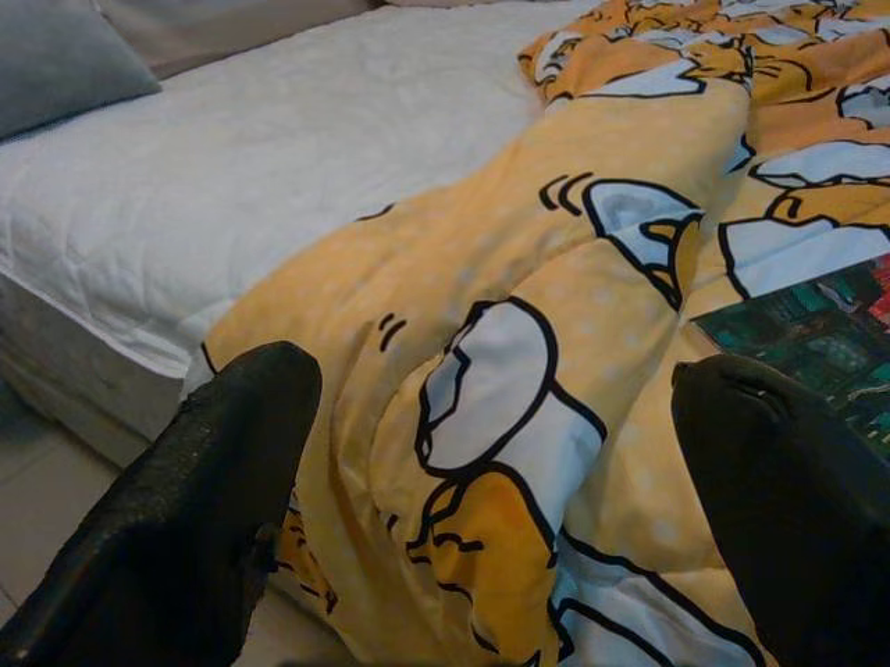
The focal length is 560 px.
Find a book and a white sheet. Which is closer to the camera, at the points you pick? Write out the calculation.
Book: pixel (821, 330), depth ≈ 31.5 cm
White sheet: pixel (146, 209), depth ≈ 65.0 cm
Depths: 31.5 < 65.0
Answer: book
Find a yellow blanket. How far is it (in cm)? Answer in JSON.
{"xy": [495, 510], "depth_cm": 30.1}
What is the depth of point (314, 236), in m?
0.524
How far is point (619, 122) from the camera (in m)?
0.449
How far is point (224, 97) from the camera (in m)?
0.959
